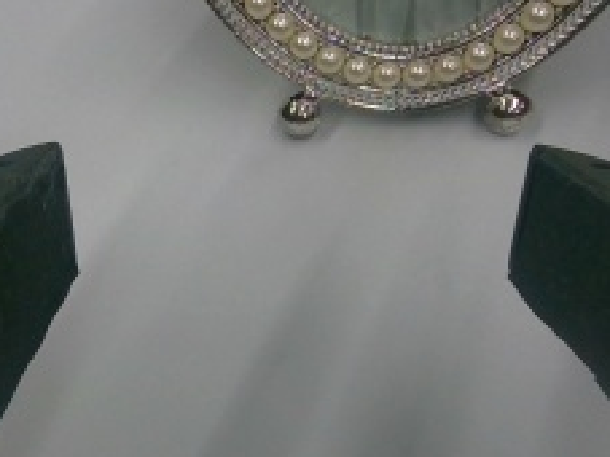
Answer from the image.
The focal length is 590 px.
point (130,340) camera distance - 0.14m
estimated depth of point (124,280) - 0.15m
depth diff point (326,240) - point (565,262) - 0.07m
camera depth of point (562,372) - 0.13m
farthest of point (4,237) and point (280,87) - Point (280,87)
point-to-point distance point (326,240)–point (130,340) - 0.06m
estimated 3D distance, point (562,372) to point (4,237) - 0.12m
